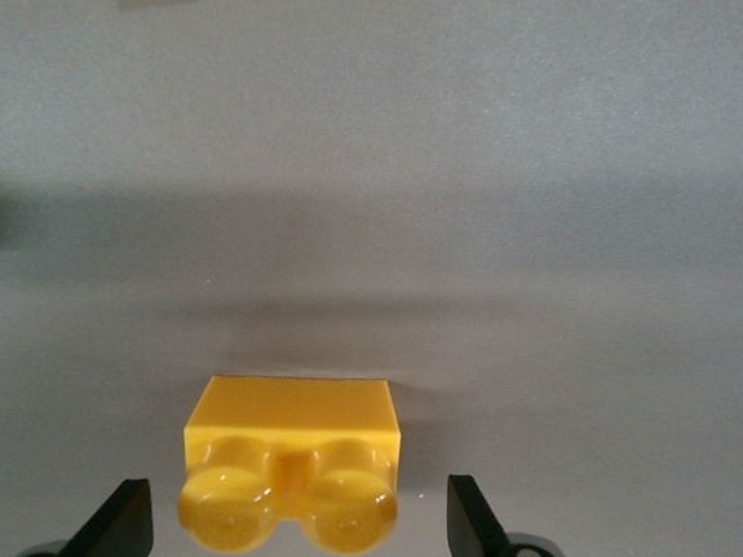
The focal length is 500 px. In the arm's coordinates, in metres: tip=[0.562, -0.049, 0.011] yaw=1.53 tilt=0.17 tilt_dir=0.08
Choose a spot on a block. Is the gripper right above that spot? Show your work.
Block: at (292, 434)
Spot straight below the gripper: (302, 487)
Error right in the image ~ -0.001 m
Error up in the image ~ 0.024 m
Image right, in the arm's axes = (cos(yaw), sin(yaw)) = (cos(1.53), sin(1.53)) = (0.041, 0.999)
Image up, in the arm's axes = (-sin(yaw), cos(yaw)) = (-0.999, 0.041)
Move = error right * image right + error up * image up = -0.001 * (0.041, 0.999) + 0.024 * (-0.999, 0.041) = (-0.024, 0.000) m
Goal = tip + move = (0.562, -0.049) + (-0.024, 0.000) = (0.538, -0.049) m
Distance to move = sqrt((-0.024)**2 + 0.000**2) = 0.024 m
Lined up (within 0.02 m)? 0.024 >= 0.02, so no
